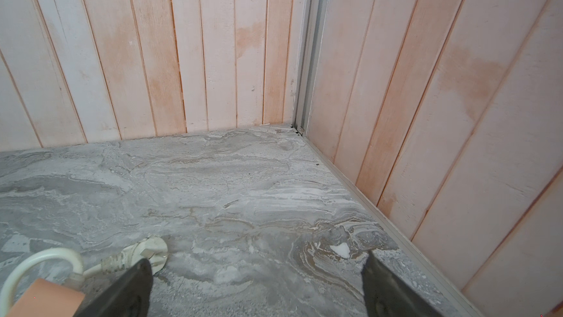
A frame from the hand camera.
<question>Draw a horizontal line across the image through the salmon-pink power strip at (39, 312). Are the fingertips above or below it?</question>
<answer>Above.</answer>
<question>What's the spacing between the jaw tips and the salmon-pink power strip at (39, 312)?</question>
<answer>About 14.3 cm.</answer>
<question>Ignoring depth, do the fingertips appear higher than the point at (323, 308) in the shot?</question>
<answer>Yes.</answer>
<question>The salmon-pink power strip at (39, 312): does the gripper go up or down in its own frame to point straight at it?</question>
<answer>Down.</answer>
